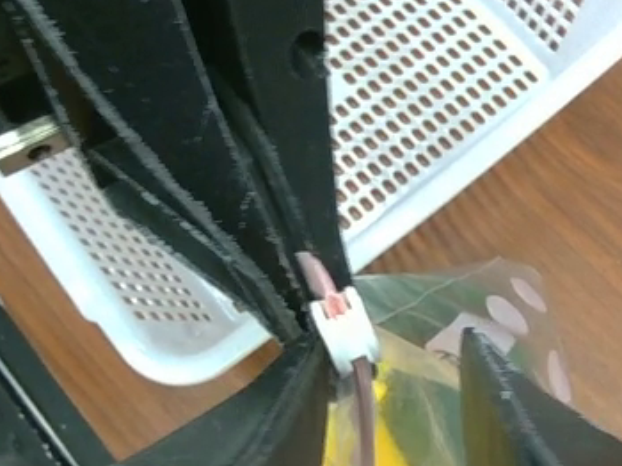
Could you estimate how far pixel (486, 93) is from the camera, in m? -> 0.465 m.
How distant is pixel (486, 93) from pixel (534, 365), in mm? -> 186 mm.
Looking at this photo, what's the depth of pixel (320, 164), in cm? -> 14.1 cm.
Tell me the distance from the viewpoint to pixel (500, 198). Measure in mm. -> 448 mm.
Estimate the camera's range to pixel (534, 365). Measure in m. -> 0.396 m.
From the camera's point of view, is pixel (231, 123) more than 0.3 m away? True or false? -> False.
